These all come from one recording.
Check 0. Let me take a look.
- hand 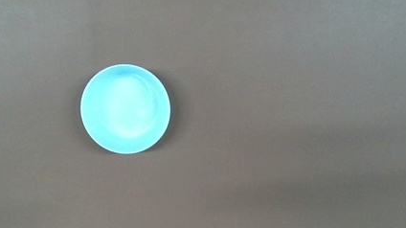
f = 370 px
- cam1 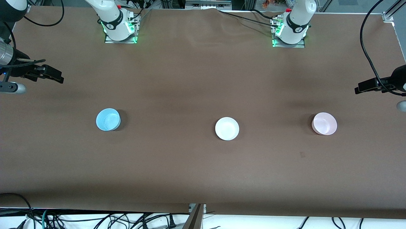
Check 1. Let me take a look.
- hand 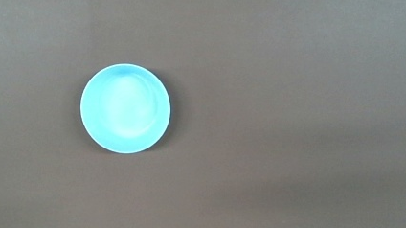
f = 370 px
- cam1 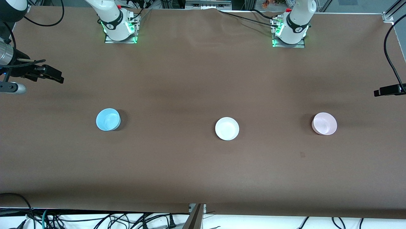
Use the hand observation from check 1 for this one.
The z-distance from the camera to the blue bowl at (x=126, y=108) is 0.54 m.
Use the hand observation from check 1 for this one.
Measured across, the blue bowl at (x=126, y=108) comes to 0.12 m.
